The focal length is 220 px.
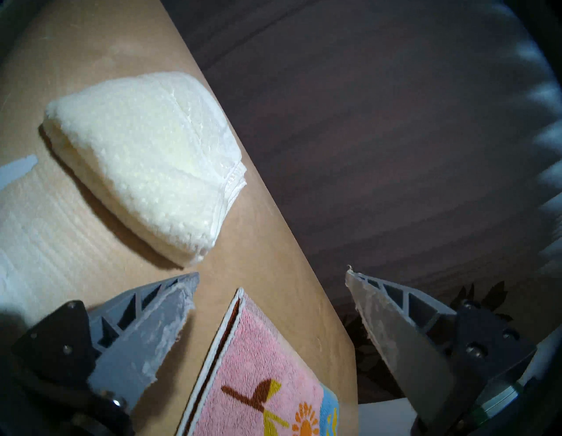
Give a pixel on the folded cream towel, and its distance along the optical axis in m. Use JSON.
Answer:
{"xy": [146, 158], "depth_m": 0.143}

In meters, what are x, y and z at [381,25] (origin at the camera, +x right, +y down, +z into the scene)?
(0.382, -0.702, 0.642)

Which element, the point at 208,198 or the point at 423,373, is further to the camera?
the point at 208,198

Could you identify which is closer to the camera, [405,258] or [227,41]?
[227,41]

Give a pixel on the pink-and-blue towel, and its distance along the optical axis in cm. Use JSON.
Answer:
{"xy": [262, 380], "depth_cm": 22.4}

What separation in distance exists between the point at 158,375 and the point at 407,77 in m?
1.04

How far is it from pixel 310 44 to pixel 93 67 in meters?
0.82

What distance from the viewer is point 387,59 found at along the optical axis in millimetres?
697

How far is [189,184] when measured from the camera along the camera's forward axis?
169 mm

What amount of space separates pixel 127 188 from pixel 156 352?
98mm

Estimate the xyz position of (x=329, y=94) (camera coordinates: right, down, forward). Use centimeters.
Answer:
(20.4, -47.8, 79.8)

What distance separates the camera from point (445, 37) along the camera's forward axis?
601 millimetres

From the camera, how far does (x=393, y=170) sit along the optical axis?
883mm

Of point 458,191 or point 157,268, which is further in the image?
point 458,191

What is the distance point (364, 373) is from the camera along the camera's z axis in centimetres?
105.9

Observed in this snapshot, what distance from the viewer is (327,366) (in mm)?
431

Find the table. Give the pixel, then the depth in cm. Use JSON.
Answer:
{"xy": [273, 236], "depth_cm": 40.6}

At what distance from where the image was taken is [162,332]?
0.250 ft

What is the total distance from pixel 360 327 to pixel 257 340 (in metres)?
1.18

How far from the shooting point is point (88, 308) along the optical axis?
116 mm
